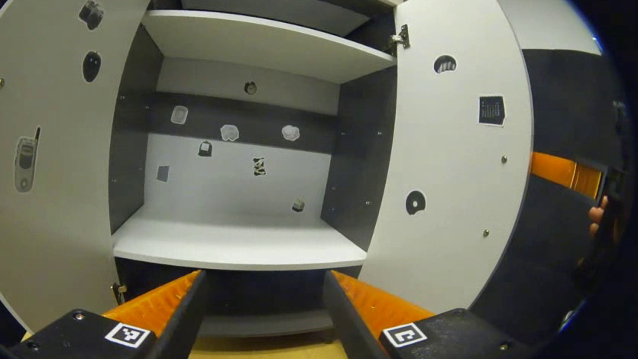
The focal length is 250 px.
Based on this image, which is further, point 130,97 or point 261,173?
point 261,173

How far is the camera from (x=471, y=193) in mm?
263

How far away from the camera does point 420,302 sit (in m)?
0.29

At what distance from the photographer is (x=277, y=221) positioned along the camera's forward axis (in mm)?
601

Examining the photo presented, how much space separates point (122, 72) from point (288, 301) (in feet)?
1.95

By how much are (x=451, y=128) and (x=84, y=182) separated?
0.47 m

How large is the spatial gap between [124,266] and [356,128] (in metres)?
0.59

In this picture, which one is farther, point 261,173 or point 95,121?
point 261,173

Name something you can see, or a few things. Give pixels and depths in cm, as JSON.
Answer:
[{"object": "cabinet", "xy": [238, 241], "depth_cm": 42.5}]

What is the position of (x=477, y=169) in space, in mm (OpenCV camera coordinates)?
(200, -10, 259)

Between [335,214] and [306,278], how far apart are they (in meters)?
0.21

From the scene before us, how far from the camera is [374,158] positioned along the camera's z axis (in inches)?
19.29

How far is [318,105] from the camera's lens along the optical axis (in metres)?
0.64

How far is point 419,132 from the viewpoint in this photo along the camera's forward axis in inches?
14.22

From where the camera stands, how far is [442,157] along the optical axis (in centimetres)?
31.4

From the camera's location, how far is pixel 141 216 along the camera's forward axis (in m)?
0.43

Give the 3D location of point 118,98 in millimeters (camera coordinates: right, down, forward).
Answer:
(-294, -139, 256)

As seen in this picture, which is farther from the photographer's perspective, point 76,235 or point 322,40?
point 322,40
